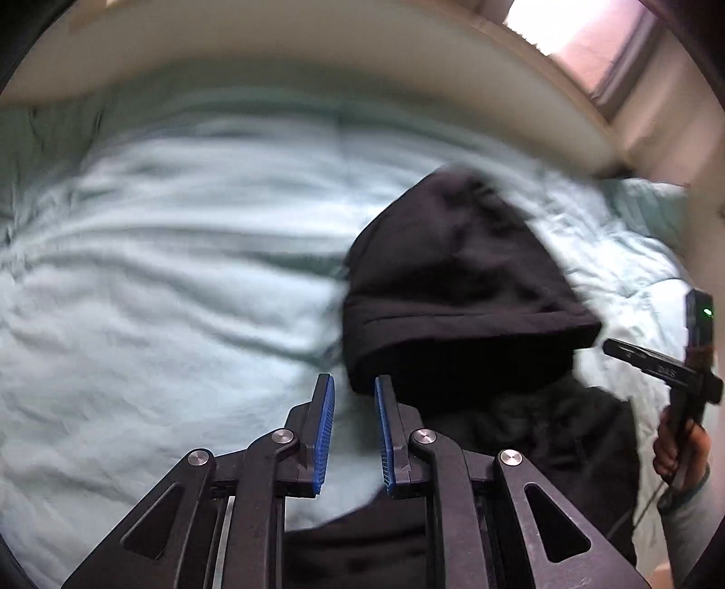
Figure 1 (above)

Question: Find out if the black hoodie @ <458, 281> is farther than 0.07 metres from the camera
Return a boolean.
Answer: true

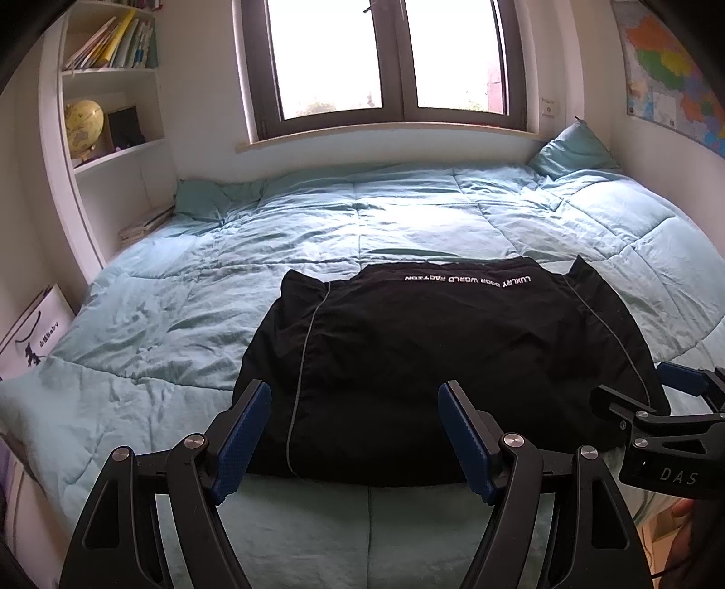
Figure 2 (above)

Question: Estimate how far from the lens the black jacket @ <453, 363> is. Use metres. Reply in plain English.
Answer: The range from the camera to the black jacket @ <453, 363> is 0.245 metres.

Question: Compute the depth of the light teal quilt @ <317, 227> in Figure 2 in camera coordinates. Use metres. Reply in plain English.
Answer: Seen from the camera, the light teal quilt @ <317, 227> in Figure 2 lies at a depth of 0.716 metres.

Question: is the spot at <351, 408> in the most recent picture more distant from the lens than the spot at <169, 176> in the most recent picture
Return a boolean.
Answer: false

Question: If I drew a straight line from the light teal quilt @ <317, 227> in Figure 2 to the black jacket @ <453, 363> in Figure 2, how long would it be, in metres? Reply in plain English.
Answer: Measured point to point, the light teal quilt @ <317, 227> in Figure 2 and the black jacket @ <453, 363> in Figure 2 are 0.575 metres apart.

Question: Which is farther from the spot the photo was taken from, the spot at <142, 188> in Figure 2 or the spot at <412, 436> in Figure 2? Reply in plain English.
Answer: Of the spot at <142, 188> in Figure 2 and the spot at <412, 436> in Figure 2, the more distant from the viewpoint is the spot at <142, 188> in Figure 2.

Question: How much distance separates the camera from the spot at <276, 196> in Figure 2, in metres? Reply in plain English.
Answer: The distance from the camera to the spot at <276, 196> in Figure 2 is 0.958 metres.

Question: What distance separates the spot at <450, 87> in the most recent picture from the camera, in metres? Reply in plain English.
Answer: The camera is separated from the spot at <450, 87> in the most recent picture by 0.913 metres.

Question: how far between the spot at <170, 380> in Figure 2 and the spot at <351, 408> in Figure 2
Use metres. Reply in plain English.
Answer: Straight-line distance, the spot at <170, 380> in Figure 2 to the spot at <351, 408> in Figure 2: 0.303 metres.

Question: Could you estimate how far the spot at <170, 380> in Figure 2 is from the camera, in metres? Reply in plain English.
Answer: The camera is separated from the spot at <170, 380> in Figure 2 by 0.351 metres.

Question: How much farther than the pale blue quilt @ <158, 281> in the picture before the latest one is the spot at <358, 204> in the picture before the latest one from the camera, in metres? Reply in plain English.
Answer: The depth of the spot at <358, 204> in the picture before the latest one exceeds that of the pale blue quilt @ <158, 281> in the picture before the latest one by 0.093 metres.

